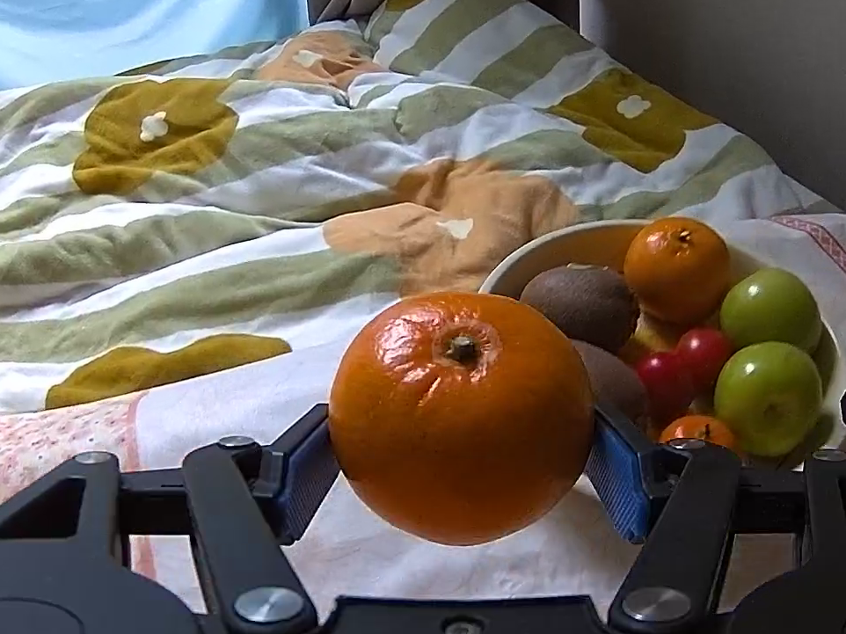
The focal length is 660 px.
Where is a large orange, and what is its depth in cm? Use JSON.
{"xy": [461, 397], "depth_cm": 11.5}
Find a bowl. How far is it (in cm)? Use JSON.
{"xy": [597, 242], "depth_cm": 37.2}
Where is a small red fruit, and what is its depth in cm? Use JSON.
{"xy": [704, 349], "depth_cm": 30.0}
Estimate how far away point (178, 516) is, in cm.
9.1
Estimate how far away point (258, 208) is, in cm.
74.2
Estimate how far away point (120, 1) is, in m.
1.168
